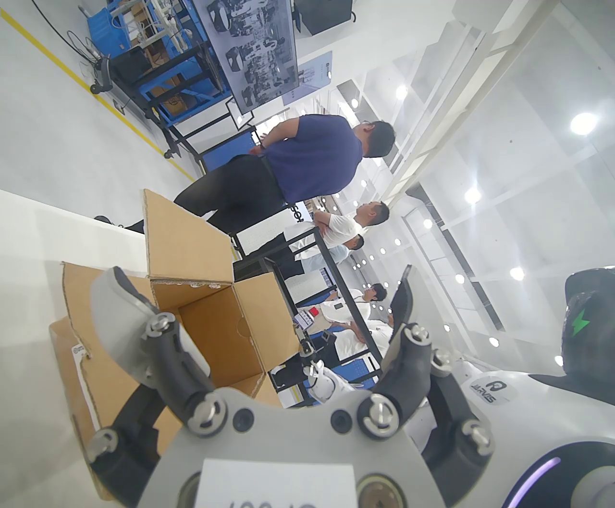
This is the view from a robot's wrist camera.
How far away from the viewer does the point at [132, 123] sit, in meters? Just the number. 2.044
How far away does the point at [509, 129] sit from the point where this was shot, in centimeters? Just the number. 376.9
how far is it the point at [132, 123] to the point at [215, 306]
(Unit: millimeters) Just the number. 2397
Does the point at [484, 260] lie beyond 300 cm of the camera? Yes.
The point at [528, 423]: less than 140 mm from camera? No.
